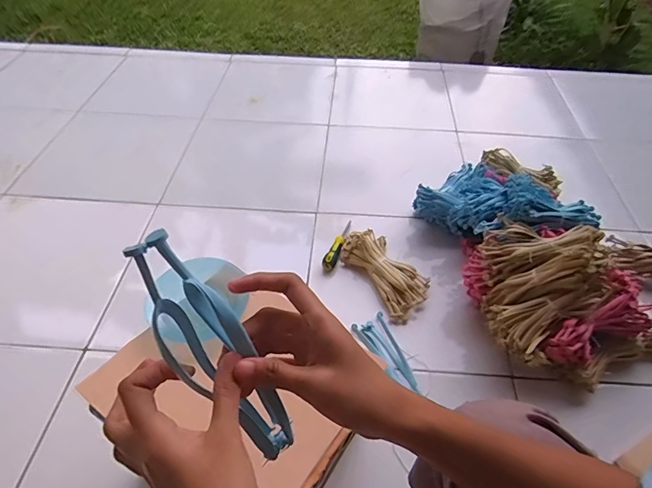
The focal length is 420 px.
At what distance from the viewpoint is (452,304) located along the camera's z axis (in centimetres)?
99.7

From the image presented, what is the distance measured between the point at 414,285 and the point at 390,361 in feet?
0.533

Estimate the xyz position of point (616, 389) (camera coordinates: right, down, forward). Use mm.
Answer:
(515, 259, 722)

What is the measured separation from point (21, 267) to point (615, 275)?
1.308 meters

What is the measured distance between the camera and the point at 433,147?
1235 millimetres

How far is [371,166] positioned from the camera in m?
1.384

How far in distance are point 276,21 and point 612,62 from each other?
172.8cm

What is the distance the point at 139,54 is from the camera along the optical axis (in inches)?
58.77

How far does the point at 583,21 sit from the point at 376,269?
1.824 meters

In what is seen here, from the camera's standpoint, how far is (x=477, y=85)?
1.592 meters

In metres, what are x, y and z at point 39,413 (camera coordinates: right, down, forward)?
(-0.515, 0.307, 0.763)

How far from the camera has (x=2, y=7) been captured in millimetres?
2154

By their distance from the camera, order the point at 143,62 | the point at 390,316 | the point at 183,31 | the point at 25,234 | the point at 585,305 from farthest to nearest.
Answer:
the point at 183,31
the point at 143,62
the point at 25,234
the point at 390,316
the point at 585,305

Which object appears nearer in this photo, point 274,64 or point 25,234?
point 25,234

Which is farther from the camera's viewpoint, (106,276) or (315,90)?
(315,90)

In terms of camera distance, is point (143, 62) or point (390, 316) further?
point (143, 62)

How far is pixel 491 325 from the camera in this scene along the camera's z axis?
0.710 metres

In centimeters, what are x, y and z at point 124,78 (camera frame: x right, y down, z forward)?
(-68.3, -56.1, 143.8)

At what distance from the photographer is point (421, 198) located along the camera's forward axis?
2.965 feet

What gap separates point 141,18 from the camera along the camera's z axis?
217.3 centimetres

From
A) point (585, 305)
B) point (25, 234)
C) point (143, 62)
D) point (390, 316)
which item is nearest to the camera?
point (585, 305)

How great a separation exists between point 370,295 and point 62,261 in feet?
2.645

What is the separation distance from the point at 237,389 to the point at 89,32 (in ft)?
7.769
